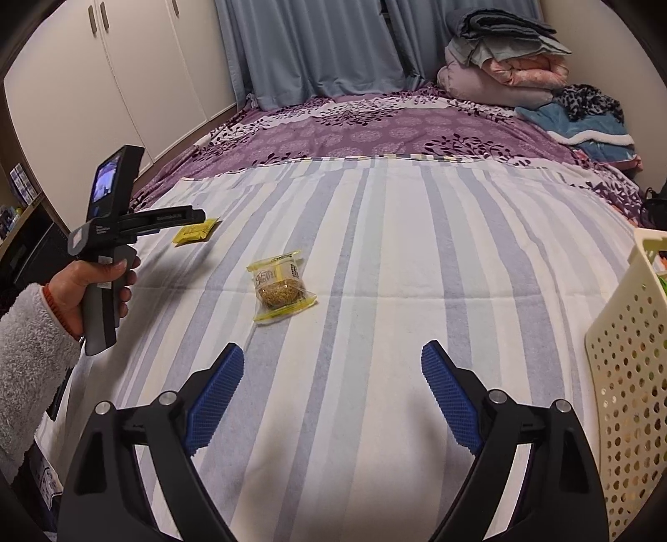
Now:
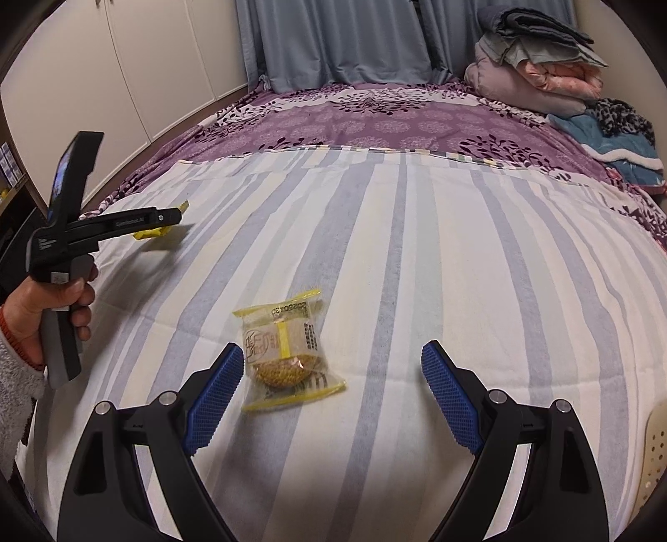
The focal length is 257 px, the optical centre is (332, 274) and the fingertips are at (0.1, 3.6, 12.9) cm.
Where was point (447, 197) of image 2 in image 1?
[394, 188]
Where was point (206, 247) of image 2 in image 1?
[221, 238]
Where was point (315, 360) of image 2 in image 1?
[298, 284]
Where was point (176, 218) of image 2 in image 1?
[201, 218]
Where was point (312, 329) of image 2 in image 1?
[296, 269]
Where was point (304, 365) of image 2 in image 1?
[292, 287]
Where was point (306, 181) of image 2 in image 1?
[292, 187]
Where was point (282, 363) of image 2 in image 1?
[277, 285]
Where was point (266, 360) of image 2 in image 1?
[268, 283]
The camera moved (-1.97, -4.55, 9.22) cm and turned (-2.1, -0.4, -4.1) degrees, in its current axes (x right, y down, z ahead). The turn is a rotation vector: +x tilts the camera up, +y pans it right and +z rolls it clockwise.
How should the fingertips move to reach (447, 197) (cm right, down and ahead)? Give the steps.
Match in image 1: (394, 188)
Lens distortion: too large to triangulate
Depth: about 23.6 cm
Right of the camera: about 11.8 cm
Down from the camera: about -7.9 cm
Offset = (right, down, depth) - fingertips = (11.8, -7.9, 23.6) - (0.1, 3.6, 12.9) = (11.7, -11.5, 10.7) cm
Between the fingers? no
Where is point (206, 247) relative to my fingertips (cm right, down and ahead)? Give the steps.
Match in image 1: (221, 238)
Lens distortion: too large to triangulate
Depth: about 23.6 cm
Right of the camera: about -12.7 cm
Down from the camera: about -2.8 cm
Offset = (right, down, depth) - fingertips = (-12.7, -2.8, 23.6) - (0.1, 3.6, 12.9) = (-12.8, -6.4, 10.7) cm
Between the fingers? no
